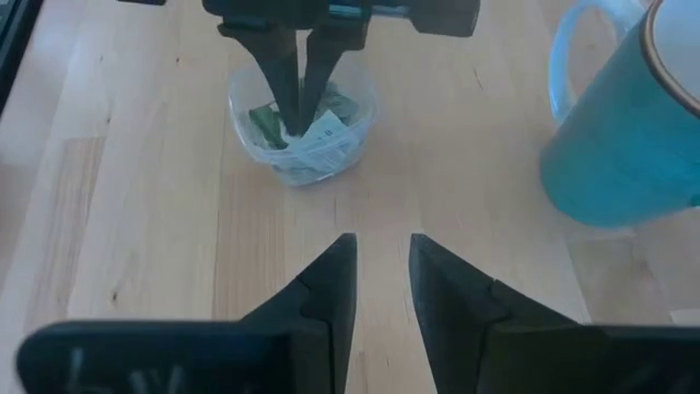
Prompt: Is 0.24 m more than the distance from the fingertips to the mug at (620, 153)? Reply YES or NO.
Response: YES

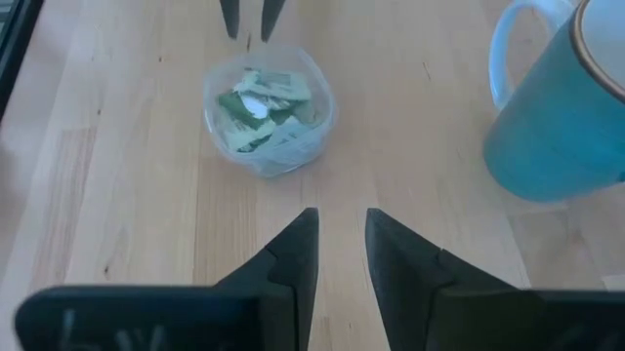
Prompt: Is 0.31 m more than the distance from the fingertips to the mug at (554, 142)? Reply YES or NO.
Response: YES

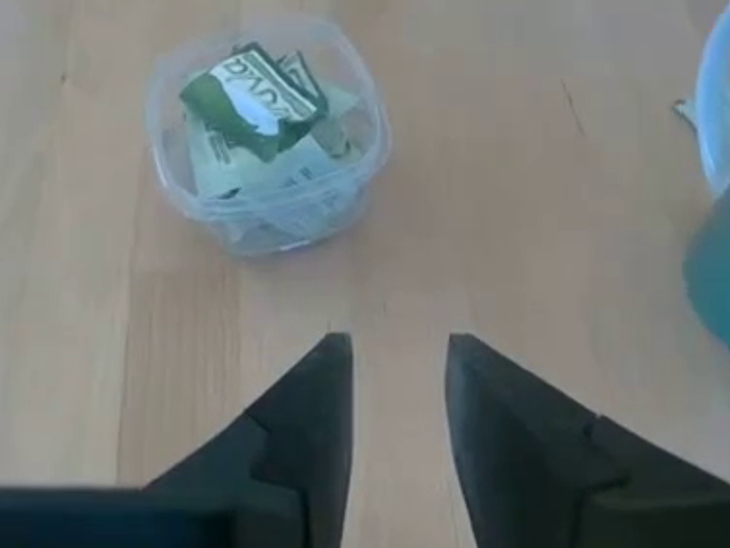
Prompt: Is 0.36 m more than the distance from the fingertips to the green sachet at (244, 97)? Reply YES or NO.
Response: YES

